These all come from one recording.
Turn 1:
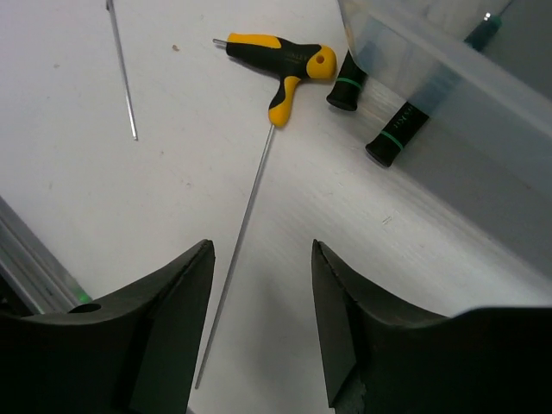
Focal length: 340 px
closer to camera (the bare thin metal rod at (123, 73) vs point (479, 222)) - point (479, 222)
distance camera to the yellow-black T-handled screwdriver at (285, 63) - 21.5 cm
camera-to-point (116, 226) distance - 27.5 cm
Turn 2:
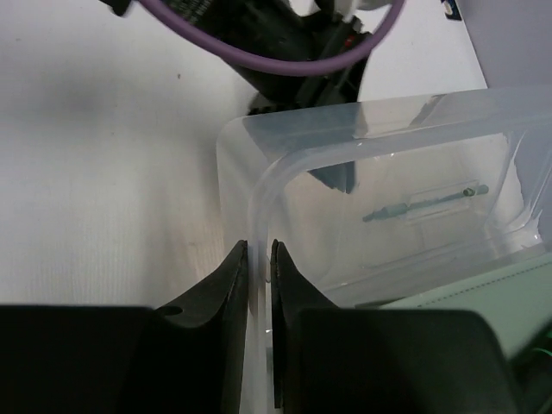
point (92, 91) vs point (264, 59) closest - point (264, 59)
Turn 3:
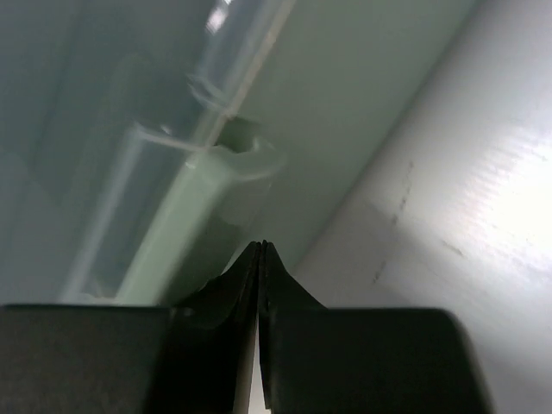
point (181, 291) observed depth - 10.6 cm
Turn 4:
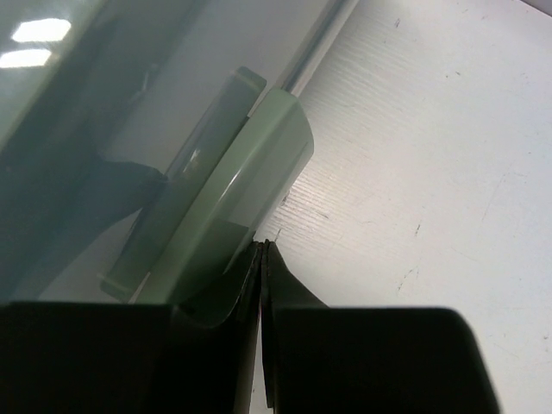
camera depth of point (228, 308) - 7.7 cm
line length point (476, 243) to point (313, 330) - 27.8 cm
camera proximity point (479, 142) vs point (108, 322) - point (108, 322)
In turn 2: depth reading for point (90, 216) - 32.3 cm
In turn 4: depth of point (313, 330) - 3.3 cm
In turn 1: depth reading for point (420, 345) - 4.5 cm
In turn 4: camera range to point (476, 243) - 26.3 cm
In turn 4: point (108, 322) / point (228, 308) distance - 4.6 cm
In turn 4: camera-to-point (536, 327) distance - 26.5 cm
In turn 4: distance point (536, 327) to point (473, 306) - 5.5 cm
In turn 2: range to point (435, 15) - 56.0 cm
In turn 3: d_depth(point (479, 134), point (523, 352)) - 2.1 cm
